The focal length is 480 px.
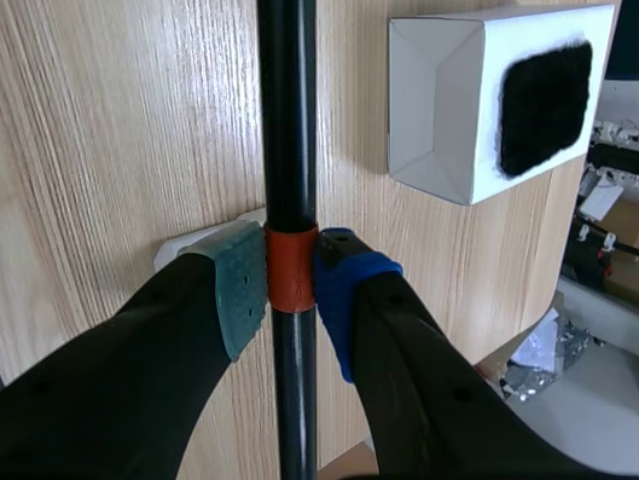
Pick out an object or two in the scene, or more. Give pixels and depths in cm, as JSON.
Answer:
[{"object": "black charging rod", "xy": [288, 87], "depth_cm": 10.0}]

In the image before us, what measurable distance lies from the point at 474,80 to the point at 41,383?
0.266 metres

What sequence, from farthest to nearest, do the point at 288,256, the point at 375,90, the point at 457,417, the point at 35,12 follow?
the point at 375,90 > the point at 35,12 > the point at 288,256 > the point at 457,417

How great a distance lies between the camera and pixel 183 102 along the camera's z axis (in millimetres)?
251

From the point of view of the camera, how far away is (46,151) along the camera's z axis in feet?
0.731

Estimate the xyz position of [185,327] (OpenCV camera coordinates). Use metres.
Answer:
(-0.024, 0.015, 0.085)

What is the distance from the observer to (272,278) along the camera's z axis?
118 millimetres

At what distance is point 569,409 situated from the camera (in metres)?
1.956

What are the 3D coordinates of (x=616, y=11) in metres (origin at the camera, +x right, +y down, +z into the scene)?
(0.307, -0.236, 0.466)

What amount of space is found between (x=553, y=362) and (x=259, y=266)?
2160 millimetres

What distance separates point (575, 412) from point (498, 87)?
6.859 ft

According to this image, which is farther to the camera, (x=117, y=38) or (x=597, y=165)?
(x=597, y=165)

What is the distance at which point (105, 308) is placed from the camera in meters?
0.270

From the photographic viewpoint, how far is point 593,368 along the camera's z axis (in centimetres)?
206.5

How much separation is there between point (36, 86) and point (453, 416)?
0.227 meters

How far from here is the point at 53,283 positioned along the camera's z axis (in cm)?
24.8

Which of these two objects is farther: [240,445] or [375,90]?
[240,445]

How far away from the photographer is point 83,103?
0.224 metres
